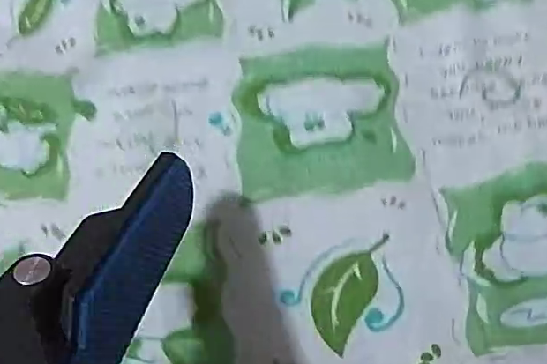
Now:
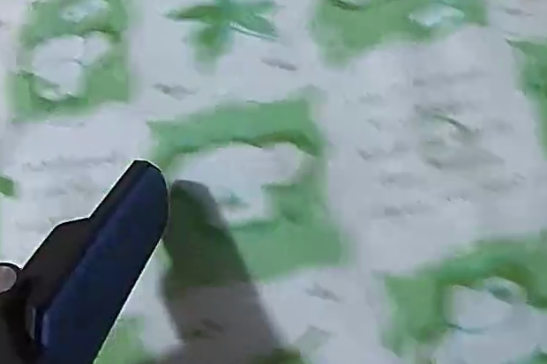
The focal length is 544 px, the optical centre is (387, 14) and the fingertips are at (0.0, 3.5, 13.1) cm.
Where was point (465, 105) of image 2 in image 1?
[515, 61]
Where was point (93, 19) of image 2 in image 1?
out of view
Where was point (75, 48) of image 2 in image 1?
out of view
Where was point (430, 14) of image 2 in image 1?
out of view
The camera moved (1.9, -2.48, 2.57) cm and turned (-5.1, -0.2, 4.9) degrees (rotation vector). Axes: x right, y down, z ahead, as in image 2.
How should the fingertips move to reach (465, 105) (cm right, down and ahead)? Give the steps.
Match in image 1: (515, 61)
Lens distortion: small
Without the rotation = (515, 61) rotated by (5.1, 0.2, -4.9) degrees = (518, 1)
Parallax in y = 1 − 105 = -104 px
Pixels from centre = 1 − 14 = -13 px
Depth = (focal length × move down − pixels from centre × move ahead) ÷ parallax = (544 × (-2.48) − (-13) × 2.57) ÷ (-104) = (-1349.12 − (-33.41)) ÷ (-104) = -1315.71 ÷ (-104) = 12.7 cm
Right of the camera = (x − centre x) × depth ÷ focal length = (465 − 387) × 12.7 ÷ 544 = 1.8 cm
Down from the camera = (y − centre y) × depth ÷ focal length = (105 − 14) × 12.7 ÷ 544 = 2.1 cm
Offset = (right, down, depth) − fingertips = (1.8, 2.1, 12.7) − (0.0, 3.5, 13.1) = (1.8, -1.4, -0.4) cm
If I closed now, would that point be between the fingertips? maybe
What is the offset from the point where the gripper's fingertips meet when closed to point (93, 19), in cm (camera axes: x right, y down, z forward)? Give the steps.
Match in image 1: out of view, so can't triangulate
Depth by eye ≈ 14.4 cm
Right of the camera ≈ -8.7 cm
Down from the camera ≈ 0.2 cm
Offset = (right, down, depth) − fingertips = (-8.7, 0.2, 14.4) − (0.0, 3.5, 13.1) = (-8.7, -3.3, 1.3) cm
If I closed now, would that point be between the fingertips? no
